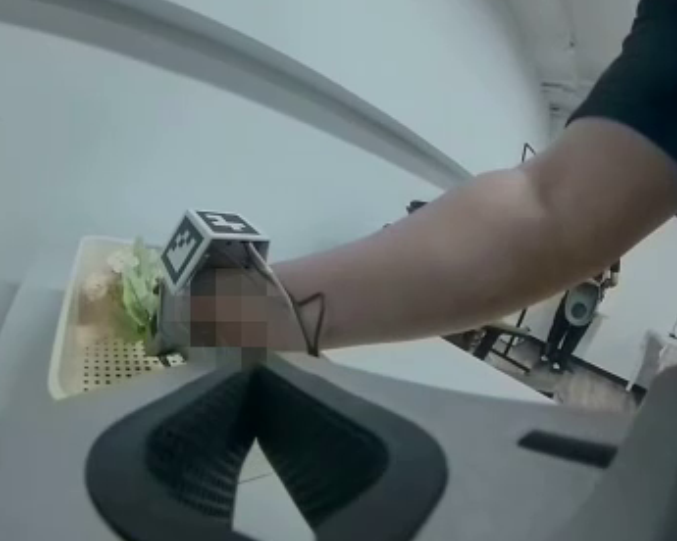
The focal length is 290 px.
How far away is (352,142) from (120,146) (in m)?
1.03

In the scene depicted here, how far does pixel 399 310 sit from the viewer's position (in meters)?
0.22

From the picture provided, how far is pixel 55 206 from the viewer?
0.61m

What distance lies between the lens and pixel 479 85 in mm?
1843

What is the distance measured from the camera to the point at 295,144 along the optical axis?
3.720 ft

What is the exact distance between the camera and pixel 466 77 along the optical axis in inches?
66.19

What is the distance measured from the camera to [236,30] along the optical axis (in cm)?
67.3

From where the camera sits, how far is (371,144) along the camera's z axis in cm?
145.1

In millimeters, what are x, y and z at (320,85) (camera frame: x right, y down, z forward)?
(-40, -733, 1041)

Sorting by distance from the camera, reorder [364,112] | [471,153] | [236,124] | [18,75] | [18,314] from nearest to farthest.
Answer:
[18,314] → [18,75] → [236,124] → [364,112] → [471,153]

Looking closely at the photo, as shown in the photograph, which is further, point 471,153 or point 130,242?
point 471,153

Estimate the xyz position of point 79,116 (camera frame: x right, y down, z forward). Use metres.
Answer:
(-0.735, -0.432, 0.563)

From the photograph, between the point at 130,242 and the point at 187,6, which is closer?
the point at 130,242

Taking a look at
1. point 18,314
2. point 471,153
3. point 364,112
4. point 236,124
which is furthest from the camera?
point 471,153

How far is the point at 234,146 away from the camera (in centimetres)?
95.3

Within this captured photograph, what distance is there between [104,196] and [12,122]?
0.37m

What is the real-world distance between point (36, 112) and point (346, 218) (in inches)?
53.54

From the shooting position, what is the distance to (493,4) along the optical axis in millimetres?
1770

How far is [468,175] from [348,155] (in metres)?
1.19

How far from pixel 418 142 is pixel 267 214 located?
990mm

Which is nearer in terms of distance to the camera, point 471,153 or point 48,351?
point 48,351

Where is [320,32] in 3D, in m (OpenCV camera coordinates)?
(-0.019, -0.861, 0.875)

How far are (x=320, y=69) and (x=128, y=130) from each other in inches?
28.23
